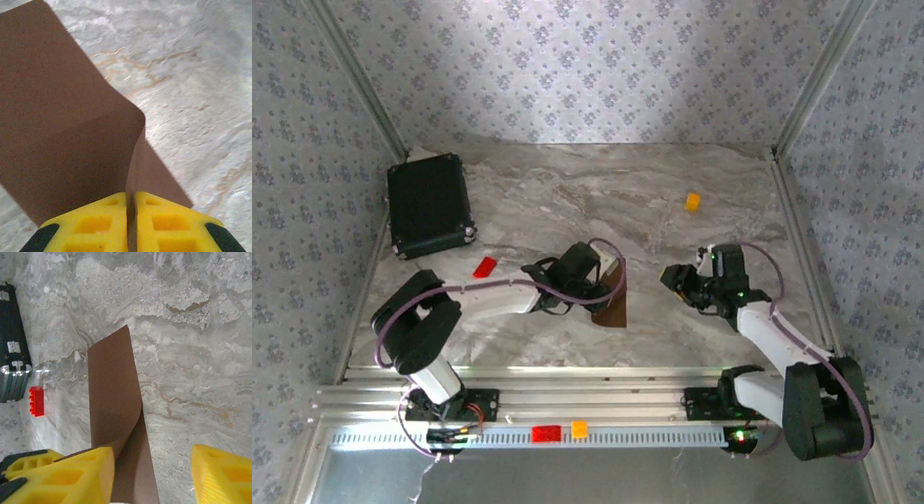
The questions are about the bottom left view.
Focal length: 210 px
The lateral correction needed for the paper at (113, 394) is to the left.
